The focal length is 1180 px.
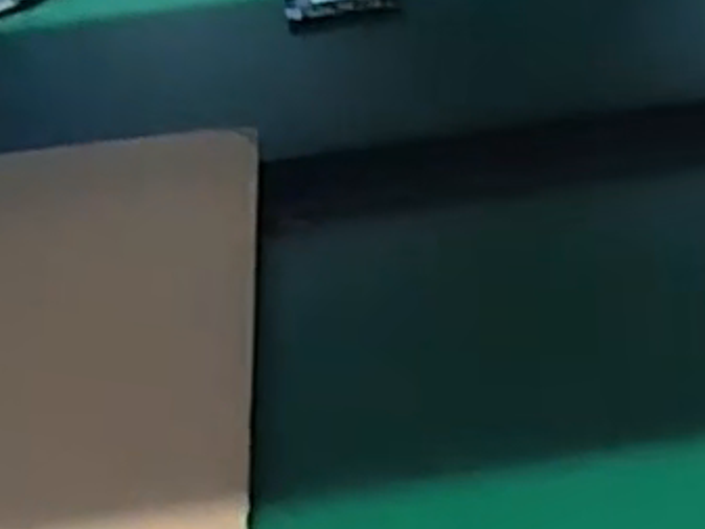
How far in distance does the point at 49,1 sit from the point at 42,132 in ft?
0.317

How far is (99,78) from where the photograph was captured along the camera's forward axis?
685 mm

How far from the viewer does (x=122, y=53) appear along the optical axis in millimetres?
689

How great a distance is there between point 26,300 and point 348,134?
224 mm

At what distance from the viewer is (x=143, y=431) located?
1.639 feet

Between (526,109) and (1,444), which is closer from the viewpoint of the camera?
(1,444)

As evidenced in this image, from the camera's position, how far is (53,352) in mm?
501

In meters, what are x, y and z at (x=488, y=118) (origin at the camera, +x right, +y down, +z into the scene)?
(0.081, -0.087, 0.693)

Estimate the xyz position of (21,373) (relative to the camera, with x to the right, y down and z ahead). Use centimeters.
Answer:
(-13.3, 4.4, 49.3)

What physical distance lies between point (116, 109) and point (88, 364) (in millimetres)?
212

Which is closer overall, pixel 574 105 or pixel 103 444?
pixel 103 444

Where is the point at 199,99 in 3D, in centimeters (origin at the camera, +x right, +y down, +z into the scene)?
(-8.4, -9.2, 66.6)

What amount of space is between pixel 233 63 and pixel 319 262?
0.574 ft

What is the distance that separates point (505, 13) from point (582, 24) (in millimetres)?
50

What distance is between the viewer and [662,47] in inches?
28.21

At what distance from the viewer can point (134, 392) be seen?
0.505 meters

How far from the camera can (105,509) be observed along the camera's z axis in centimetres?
48.3

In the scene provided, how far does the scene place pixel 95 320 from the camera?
0.515m

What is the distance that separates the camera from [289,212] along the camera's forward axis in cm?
57.7

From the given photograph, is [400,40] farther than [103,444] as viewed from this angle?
Yes

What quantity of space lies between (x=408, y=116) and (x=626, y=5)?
157 millimetres
